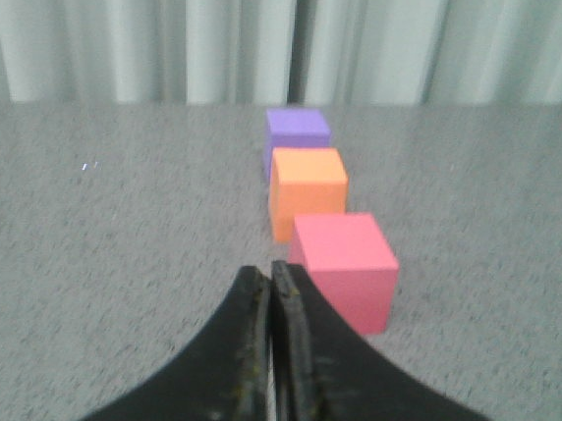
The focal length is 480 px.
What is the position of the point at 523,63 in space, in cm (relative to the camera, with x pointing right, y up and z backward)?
(38.4, 23.4, -77.0)

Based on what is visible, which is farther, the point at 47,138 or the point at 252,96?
the point at 252,96

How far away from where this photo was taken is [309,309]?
9.5cm

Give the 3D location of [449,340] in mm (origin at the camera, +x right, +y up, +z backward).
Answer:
(118, -91, -350)

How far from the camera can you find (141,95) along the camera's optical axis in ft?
2.214

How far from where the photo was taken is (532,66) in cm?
76.9

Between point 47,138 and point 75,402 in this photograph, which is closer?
point 75,402

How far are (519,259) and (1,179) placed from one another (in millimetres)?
496

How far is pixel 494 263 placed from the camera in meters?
0.427

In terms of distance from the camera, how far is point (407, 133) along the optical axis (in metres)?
0.645

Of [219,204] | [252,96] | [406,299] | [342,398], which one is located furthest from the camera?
[252,96]

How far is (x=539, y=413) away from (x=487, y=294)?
104 mm

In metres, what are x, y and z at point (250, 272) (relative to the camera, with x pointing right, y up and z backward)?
(-0.007, -0.015, -0.116)

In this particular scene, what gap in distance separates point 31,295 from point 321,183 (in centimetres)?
23.6

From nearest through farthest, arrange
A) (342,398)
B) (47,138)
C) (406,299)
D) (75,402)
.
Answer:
(342,398) → (75,402) → (406,299) → (47,138)

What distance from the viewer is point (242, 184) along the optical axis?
0.506 metres

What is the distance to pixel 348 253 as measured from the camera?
1.060ft

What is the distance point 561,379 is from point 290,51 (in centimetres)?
51.3

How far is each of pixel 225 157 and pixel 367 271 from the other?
0.286 metres

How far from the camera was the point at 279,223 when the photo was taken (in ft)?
1.372

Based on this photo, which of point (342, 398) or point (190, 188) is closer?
point (342, 398)

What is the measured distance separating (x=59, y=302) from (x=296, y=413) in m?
0.315

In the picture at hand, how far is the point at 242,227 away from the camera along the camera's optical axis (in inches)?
17.44
